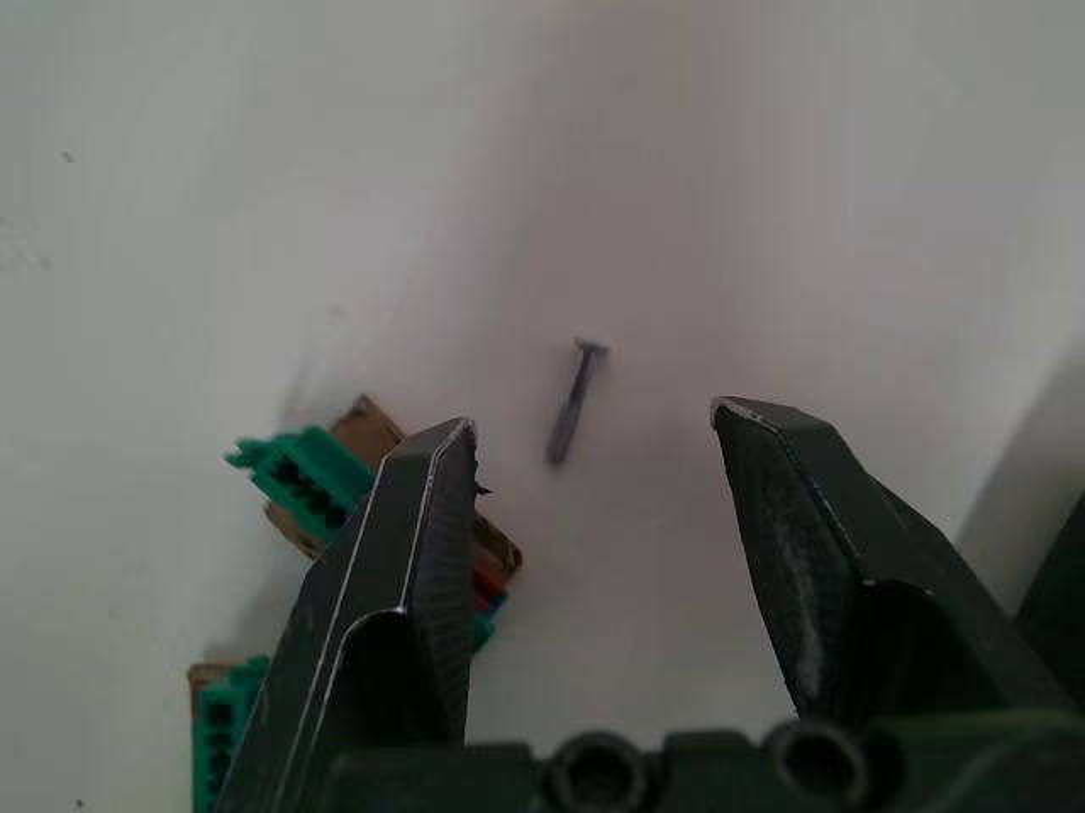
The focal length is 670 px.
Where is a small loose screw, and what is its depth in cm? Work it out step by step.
Location: (577, 398)
Opposite edges: (546, 460), (594, 342)
Size in pixels = sqrt((594 - 546)**2 + (460 - 342)**2) = 127 px
Real size ~ 2.0 cm
Depth = focal length * real size / size in pixels = 670 * 2.0 / 127 = 10.6 cm
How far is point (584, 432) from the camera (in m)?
0.10
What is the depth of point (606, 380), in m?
0.10
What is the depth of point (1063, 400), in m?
0.10
